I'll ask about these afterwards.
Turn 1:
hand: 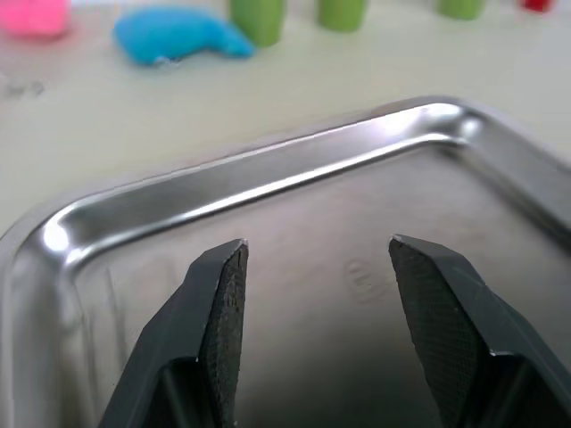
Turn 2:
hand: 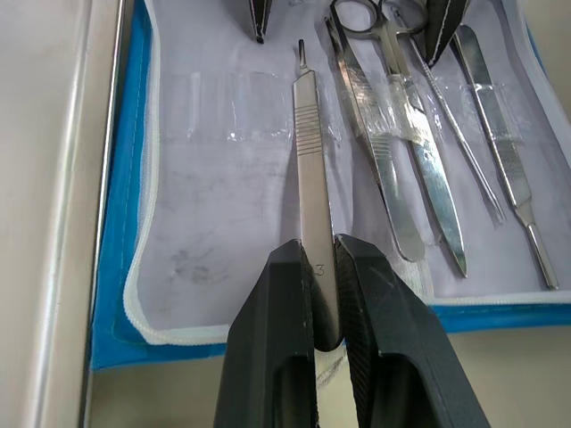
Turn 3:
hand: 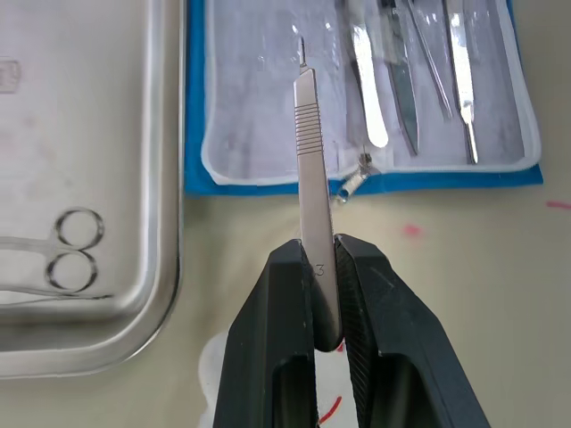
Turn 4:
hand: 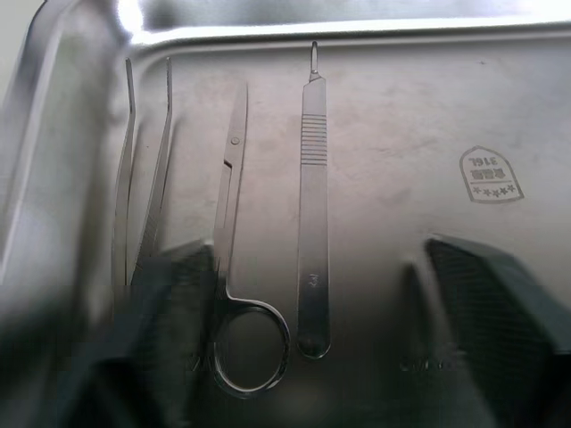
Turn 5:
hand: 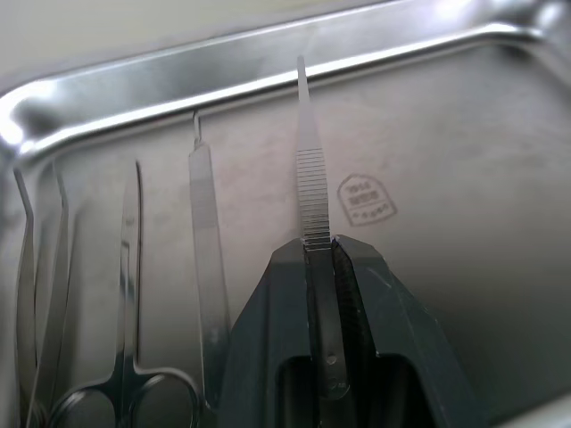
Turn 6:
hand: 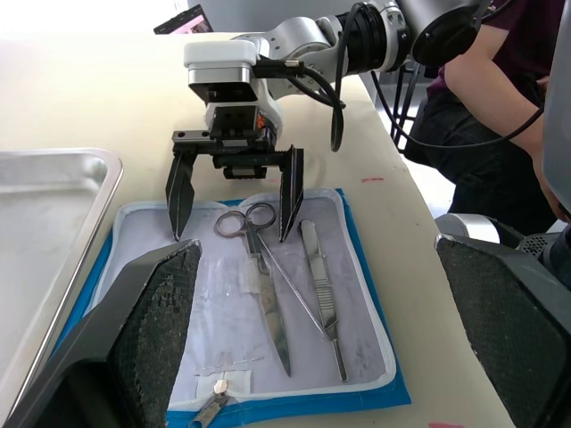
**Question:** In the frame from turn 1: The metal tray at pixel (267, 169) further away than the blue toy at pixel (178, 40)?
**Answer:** no

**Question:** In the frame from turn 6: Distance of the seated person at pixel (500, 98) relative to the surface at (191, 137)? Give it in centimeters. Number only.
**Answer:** 55.8

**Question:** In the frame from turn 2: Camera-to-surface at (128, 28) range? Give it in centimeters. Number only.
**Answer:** 14.6

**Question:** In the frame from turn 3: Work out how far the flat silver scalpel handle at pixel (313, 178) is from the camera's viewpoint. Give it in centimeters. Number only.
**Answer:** 10.2

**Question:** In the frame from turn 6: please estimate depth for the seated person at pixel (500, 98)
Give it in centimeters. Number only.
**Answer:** 58.6

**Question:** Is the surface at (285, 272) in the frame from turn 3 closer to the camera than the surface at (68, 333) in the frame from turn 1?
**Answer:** yes

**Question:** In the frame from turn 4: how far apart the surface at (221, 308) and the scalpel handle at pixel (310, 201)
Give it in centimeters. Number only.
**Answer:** 4.3

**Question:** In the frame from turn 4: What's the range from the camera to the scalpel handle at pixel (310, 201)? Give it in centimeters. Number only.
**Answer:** 11.5

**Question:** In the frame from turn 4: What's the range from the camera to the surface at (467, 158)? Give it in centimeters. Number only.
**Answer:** 12.2

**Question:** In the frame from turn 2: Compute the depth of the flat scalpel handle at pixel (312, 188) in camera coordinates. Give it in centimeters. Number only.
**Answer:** 10.8

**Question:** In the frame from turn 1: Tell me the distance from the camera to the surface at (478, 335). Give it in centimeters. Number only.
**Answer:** 6.0

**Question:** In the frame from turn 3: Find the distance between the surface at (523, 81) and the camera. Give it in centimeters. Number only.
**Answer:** 17.5

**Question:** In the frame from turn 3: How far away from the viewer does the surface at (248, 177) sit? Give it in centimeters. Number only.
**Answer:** 17.0

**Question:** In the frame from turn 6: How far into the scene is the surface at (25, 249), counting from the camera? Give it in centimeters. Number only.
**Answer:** 24.9

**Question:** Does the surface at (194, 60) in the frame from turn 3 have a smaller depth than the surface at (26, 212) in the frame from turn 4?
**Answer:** no

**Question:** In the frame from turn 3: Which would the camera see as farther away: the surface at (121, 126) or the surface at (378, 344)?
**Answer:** surface at (121, 126)

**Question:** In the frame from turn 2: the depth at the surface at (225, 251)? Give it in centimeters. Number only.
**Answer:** 11.4

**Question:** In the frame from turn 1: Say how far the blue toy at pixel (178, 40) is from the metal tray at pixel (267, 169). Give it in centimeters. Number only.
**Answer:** 16.8

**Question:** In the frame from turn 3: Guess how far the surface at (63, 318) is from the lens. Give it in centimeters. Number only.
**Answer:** 16.8

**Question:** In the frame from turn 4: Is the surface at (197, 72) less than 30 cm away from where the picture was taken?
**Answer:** yes

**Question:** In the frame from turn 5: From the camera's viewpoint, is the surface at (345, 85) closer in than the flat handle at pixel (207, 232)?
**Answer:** no

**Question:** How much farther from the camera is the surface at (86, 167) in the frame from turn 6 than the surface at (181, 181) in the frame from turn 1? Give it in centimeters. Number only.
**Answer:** 11.6

